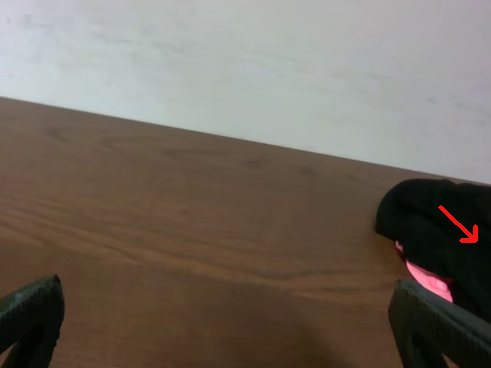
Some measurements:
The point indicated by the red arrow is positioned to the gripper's right.
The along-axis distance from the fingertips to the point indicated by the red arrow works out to 23 cm.
